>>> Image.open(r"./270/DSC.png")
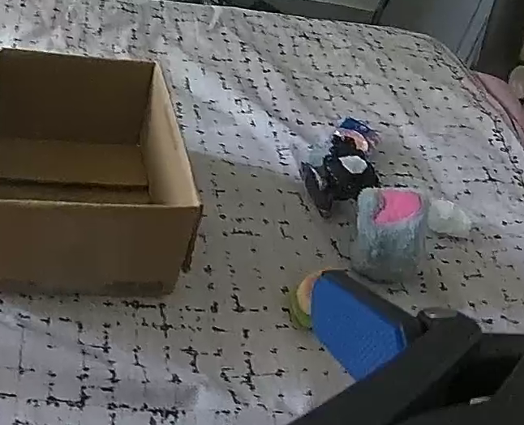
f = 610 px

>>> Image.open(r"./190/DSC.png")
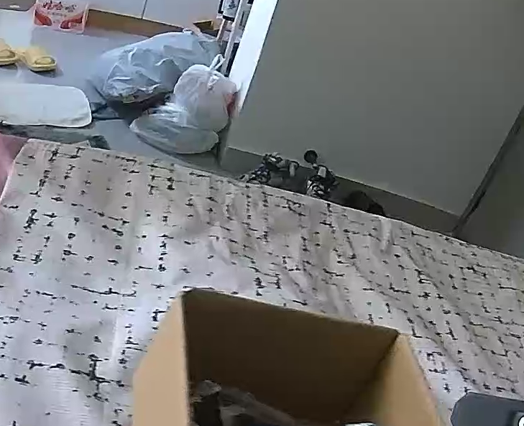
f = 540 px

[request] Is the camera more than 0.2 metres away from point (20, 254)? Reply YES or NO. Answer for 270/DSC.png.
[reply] YES
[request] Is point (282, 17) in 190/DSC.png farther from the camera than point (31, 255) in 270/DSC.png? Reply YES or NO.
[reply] YES
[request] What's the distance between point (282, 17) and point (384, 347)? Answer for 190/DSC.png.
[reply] 1.261 metres
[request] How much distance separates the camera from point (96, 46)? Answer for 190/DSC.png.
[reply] 2.163 metres
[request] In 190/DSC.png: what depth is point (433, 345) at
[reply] 0.506 metres
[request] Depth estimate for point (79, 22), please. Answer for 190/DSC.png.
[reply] 2.260 metres
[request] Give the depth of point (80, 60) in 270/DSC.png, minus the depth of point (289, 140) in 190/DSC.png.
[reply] -1.147 metres
